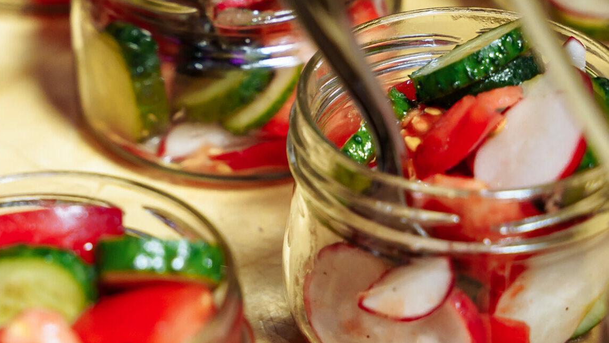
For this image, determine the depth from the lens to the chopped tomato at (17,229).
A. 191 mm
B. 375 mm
B
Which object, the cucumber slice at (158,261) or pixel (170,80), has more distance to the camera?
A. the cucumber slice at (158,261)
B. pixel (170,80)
B
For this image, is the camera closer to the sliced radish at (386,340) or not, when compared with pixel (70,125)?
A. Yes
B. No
A
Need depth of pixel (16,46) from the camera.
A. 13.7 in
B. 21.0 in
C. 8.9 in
B
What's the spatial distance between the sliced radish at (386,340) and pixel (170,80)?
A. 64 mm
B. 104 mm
B
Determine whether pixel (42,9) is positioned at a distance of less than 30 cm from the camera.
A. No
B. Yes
A
